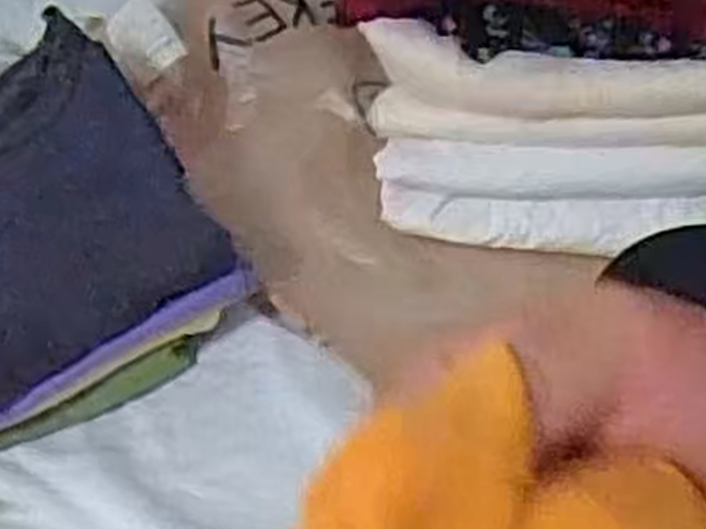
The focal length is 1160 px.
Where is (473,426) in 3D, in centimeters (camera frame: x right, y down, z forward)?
(2.0, 2.7, 19.7)

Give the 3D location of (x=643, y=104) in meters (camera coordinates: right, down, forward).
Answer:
(0.161, -0.090, 0.655)

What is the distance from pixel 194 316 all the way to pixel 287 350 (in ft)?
0.201

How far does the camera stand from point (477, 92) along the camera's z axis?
682 mm

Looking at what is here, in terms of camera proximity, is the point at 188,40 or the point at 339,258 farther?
the point at 188,40

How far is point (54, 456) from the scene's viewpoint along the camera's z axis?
62.2cm

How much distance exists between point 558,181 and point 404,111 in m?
0.104

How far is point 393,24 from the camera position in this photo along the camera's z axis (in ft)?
2.289

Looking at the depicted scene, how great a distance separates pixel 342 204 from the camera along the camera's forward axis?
2.375ft

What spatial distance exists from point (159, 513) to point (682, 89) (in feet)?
1.182

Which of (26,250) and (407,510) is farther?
(26,250)

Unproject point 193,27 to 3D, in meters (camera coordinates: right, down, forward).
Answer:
(-0.107, -0.159, 0.773)

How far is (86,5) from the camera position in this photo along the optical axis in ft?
3.288

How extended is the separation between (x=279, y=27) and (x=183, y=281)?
0.773 feet

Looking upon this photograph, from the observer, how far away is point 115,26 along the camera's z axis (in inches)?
30.25

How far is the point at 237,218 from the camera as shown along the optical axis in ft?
2.250

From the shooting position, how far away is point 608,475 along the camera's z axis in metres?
0.213

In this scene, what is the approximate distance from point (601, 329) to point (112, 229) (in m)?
0.451

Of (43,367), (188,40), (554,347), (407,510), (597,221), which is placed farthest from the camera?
(188,40)

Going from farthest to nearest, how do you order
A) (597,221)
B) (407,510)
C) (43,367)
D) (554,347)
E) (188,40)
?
(188,40) → (597,221) → (43,367) → (554,347) → (407,510)

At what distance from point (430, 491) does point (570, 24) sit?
505mm

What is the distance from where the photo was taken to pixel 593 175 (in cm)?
68.5
